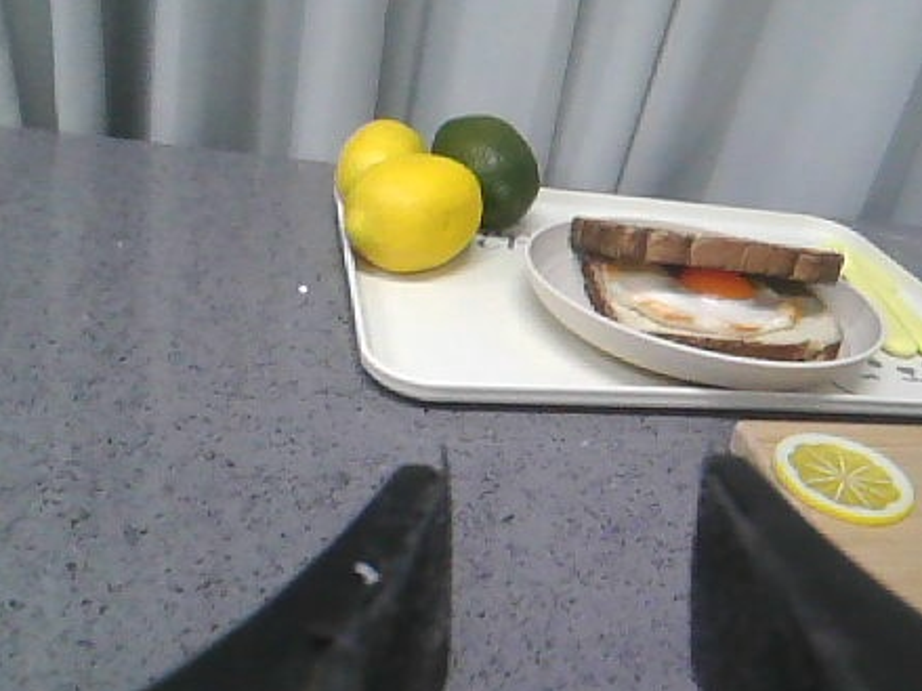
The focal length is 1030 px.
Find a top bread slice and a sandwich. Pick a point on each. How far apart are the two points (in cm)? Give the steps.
Top bread slice: at (612, 238), depth ≈ 53.1 cm
Sandwich: at (708, 290), depth ≈ 54.0 cm
Offset in the image plane ≈ 5.8 cm
Depth offset = 54.0 − 53.1 = 0.9 cm
Distance = √(offset in the image plane² + depth offset²) = √(5.8² + 0.9²) = 5.9 cm
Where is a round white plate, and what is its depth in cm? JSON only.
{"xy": [857, 320], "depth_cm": 56.1}
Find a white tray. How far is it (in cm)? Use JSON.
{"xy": [452, 332], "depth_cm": 51.3}
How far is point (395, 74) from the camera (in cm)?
72.8
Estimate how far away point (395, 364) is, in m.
0.473
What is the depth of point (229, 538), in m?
0.352
